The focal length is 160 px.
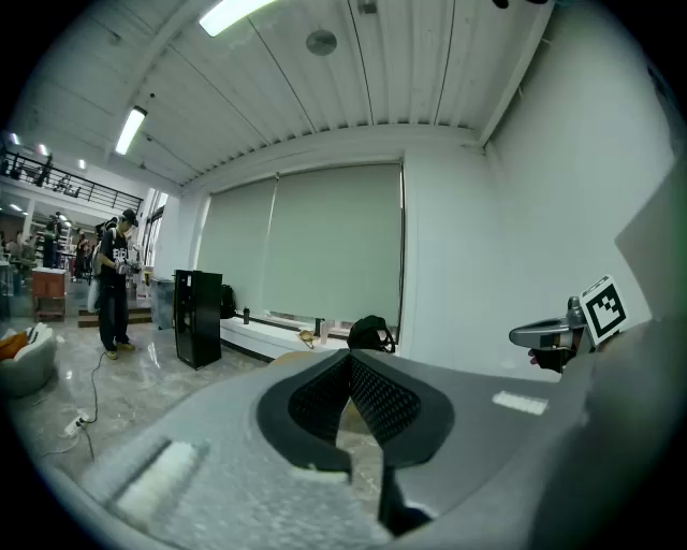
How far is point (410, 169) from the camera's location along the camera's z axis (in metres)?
1.495

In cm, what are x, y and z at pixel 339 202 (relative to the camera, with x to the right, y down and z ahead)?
(-7.7, -83.7, 185.8)

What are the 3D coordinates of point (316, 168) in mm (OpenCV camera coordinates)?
(-402, -1393, 1938)

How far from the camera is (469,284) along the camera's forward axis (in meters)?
1.281

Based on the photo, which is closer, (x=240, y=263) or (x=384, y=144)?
(x=384, y=144)

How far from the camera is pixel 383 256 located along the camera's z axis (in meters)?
1.707

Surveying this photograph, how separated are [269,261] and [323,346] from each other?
1.263 m

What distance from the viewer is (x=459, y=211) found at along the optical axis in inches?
53.20

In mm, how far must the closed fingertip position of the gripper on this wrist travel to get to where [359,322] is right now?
1493

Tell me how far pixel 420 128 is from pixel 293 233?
2004mm

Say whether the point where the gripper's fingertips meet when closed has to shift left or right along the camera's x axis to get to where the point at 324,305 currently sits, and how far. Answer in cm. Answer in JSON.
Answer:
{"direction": "left", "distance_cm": 25.1}

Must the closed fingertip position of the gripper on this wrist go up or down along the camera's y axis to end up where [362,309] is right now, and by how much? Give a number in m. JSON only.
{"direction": "down", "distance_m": 0.353}

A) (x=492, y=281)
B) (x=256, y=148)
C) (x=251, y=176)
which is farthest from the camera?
(x=251, y=176)

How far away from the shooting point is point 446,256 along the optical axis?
4.447 feet

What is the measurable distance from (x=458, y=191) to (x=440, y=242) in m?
0.606

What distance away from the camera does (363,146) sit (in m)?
1.637

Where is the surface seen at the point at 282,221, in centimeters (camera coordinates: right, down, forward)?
(-83.6, -66.6, 201.6)

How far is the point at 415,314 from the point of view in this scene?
1.373 meters

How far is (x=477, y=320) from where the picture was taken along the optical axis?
4.040ft

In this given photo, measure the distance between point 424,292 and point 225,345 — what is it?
8.603 ft

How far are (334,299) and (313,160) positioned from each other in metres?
1.795

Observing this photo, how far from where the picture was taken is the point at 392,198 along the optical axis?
172.6cm

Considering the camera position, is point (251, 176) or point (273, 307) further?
point (251, 176)

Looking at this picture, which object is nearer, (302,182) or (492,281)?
(492,281)

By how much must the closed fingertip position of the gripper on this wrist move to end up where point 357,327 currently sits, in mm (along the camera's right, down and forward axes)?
(102, 459, 1356)

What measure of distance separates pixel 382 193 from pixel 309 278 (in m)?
1.305

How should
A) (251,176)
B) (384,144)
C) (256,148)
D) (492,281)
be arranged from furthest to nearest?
1. (251,176)
2. (256,148)
3. (384,144)
4. (492,281)
